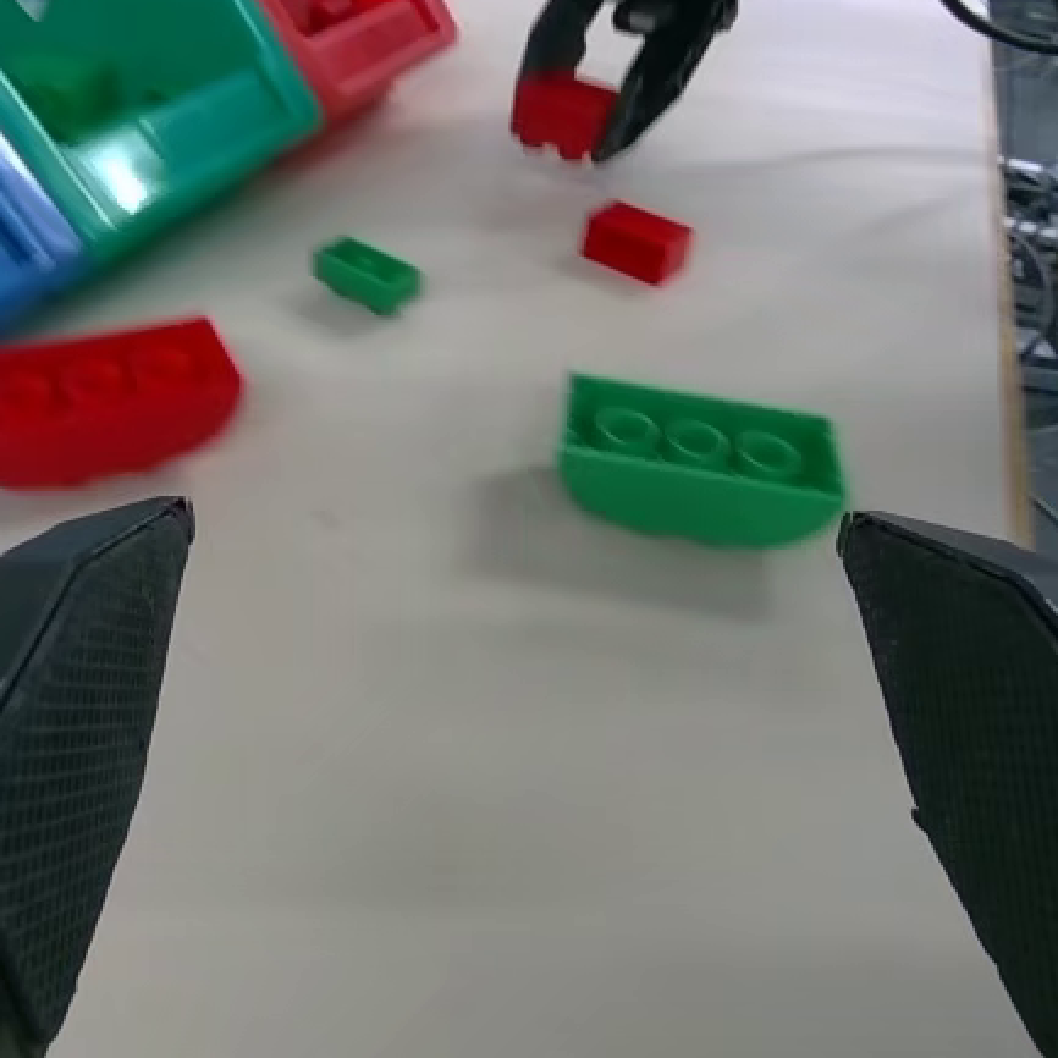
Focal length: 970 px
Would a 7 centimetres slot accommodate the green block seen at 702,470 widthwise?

Yes.

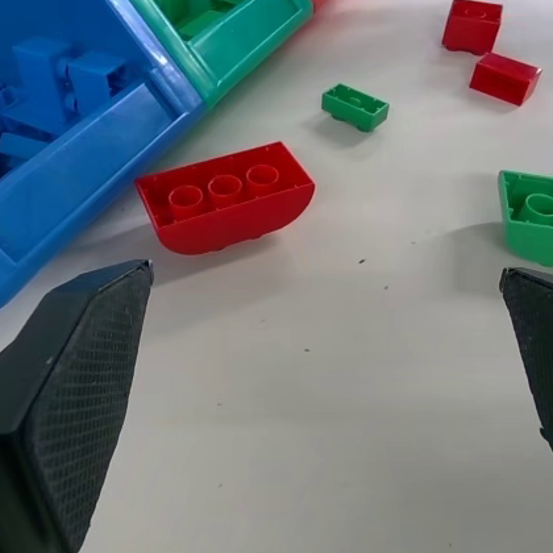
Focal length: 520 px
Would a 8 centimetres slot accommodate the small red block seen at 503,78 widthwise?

Yes.

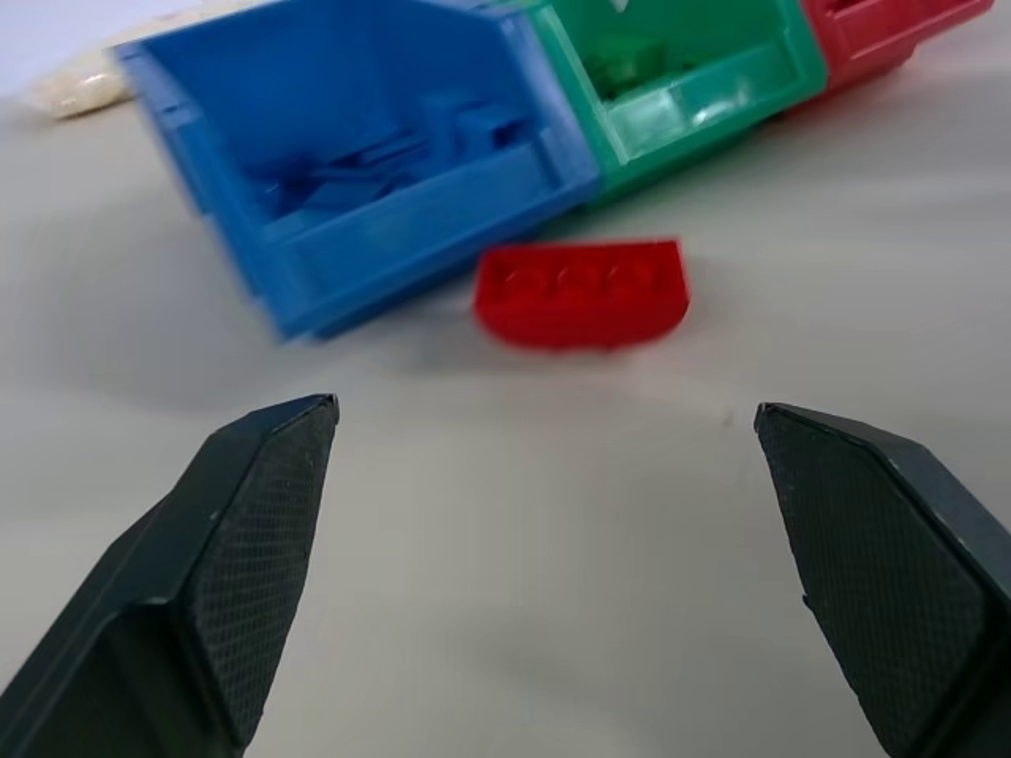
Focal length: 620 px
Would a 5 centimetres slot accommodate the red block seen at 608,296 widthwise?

Yes.

